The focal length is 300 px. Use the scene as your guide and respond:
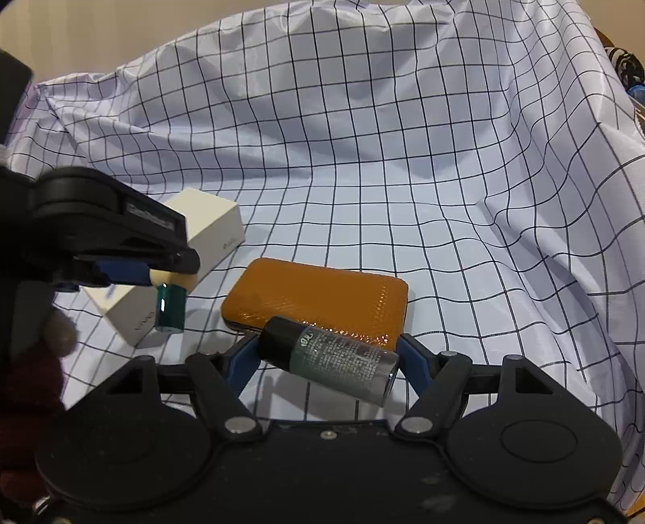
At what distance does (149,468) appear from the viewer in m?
0.04

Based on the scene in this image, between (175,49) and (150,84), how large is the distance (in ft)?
0.22

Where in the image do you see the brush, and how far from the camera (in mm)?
(169,308), 187 mm

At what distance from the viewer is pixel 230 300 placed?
0.825 feet

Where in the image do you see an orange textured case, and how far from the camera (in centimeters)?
(322, 297), 24.6 centimeters

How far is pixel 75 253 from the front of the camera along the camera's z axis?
0.10 metres

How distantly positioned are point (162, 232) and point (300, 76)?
0.34 metres

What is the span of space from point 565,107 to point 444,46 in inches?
7.40

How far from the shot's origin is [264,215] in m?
0.38

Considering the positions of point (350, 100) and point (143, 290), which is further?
point (350, 100)

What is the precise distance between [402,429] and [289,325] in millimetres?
91

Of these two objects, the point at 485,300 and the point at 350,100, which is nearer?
the point at 485,300

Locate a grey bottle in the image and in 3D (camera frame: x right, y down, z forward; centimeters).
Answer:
(337, 361), at (0.3, 4.0, 12.2)

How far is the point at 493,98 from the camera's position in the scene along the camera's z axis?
33.3 cm

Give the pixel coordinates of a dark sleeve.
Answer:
[28, 387]

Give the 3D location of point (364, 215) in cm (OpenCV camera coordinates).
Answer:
(4.1, -6.4, 37.1)

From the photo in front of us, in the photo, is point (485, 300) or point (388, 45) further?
point (388, 45)

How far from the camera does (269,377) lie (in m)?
0.20

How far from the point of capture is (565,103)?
0.649 ft

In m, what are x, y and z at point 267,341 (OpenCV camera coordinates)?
(-0.029, 0.034, 0.133)

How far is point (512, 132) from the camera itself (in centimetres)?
32.0
